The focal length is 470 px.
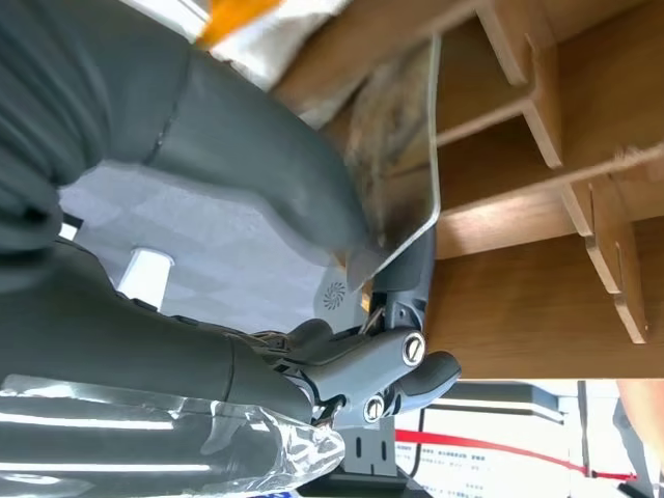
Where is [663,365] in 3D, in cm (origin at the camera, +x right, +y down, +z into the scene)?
(12.5, 4.4, 16.4)

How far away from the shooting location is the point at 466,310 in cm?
23.8

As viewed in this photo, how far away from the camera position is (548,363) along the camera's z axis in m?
0.197

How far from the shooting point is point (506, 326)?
218 mm

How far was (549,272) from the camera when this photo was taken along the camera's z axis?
0.213m

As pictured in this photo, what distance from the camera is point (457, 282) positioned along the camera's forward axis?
24.9 centimetres

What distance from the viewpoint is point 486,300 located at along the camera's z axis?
23.2 centimetres

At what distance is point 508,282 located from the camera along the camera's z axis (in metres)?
0.226

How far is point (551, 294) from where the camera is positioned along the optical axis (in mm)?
208

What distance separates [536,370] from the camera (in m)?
0.199
